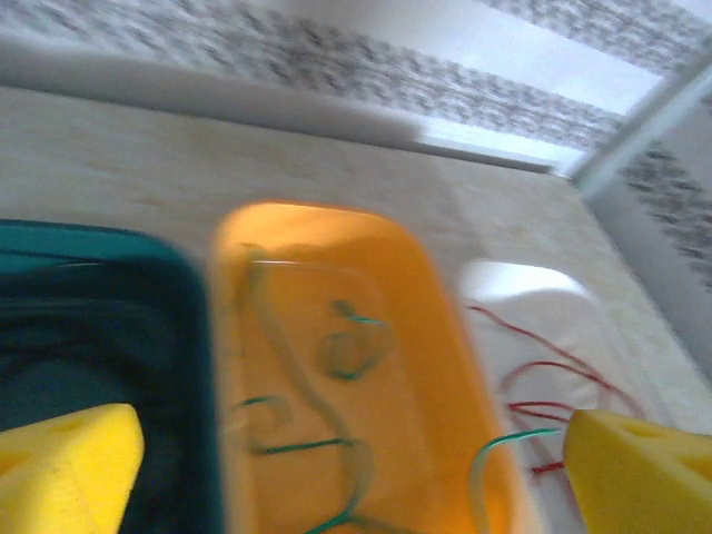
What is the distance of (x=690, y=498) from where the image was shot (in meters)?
0.062

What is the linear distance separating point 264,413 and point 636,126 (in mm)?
656

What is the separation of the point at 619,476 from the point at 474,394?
0.211 metres

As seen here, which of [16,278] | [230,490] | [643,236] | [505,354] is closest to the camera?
[230,490]

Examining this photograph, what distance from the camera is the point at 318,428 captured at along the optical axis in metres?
0.290

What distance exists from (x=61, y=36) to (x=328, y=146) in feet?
0.823

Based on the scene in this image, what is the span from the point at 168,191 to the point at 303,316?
0.151m

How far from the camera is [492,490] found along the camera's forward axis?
25.9cm

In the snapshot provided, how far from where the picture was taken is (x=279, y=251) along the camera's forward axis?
344 millimetres

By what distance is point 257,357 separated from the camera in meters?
0.299

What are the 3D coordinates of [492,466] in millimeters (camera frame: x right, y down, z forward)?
(87, 118, 263)

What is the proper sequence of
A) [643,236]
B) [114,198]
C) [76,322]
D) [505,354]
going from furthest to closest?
[643,236] > [505,354] > [114,198] > [76,322]

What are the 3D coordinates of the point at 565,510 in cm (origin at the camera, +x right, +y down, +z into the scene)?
(16.6, 18.3, 33.1)

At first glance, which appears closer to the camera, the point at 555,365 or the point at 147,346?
the point at 147,346

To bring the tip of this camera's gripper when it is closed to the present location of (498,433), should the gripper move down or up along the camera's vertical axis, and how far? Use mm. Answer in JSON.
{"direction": "down", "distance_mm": 66}

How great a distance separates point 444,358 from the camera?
306 mm

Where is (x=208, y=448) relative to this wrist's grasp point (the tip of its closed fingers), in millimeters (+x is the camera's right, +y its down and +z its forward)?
(-68, 51, 114)

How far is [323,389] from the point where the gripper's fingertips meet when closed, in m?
0.219

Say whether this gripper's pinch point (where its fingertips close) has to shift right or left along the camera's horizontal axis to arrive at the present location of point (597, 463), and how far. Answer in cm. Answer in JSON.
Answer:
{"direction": "right", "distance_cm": 4.7}

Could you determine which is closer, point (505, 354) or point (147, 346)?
point (147, 346)

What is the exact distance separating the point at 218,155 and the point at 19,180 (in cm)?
15.4

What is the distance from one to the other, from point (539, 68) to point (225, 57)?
361 mm

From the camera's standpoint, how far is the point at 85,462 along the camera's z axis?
0.077m

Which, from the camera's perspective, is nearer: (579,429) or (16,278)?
(579,429)

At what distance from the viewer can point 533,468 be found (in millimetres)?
339

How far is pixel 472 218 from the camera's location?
0.506 m

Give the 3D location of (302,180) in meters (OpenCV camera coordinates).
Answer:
(-0.045, -0.087, 0.426)
